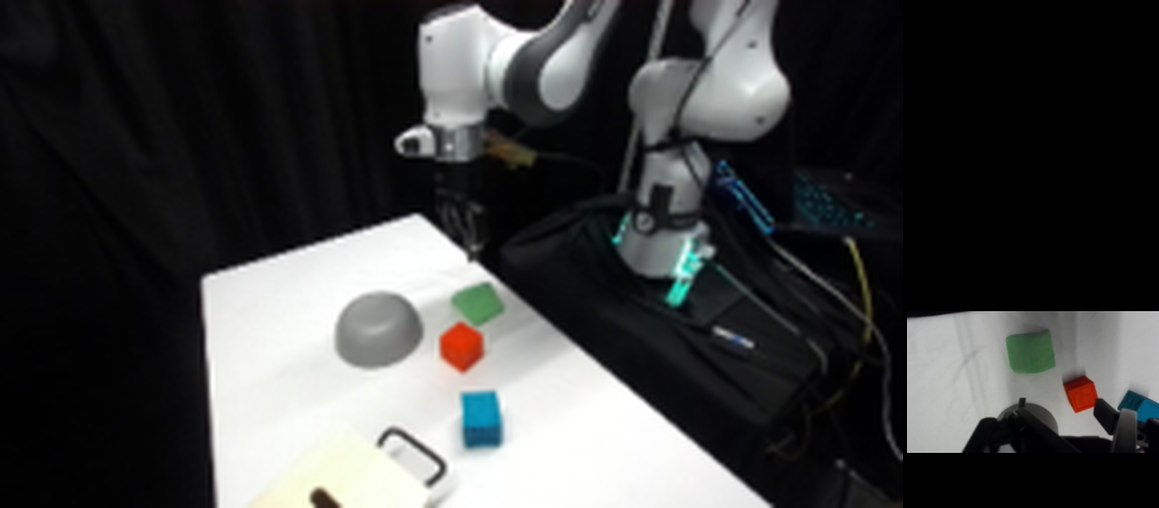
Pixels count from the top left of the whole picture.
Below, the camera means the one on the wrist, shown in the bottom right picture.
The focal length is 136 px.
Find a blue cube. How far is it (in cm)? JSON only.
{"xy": [1139, 404], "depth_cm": 29.7}
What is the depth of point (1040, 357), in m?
0.286
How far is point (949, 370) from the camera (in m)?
0.318
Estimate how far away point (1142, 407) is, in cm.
29.5
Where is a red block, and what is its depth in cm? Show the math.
Position in the image: (1080, 392)
Endpoints: (1068, 397), (1095, 388)
Size in pixels = √((1095 − 1068)² + (397 − 388)²) = 28 px
True size ≈ 5.8 cm
Depth = focal length × true size ÷ size in pixels = 136 × 5.8 ÷ 28 = 28.2 cm
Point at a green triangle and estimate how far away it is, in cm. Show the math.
Position in the image: (1031, 352)
Endpoints: (1009, 356), (1052, 349)
Size in pixels = √((1052 − 1009)² + (356 − 349)²) = 44 px
True size ≈ 9.5 cm
Depth = focal length × true size ÷ size in pixels = 136 × 9.5 ÷ 44 = 29.4 cm
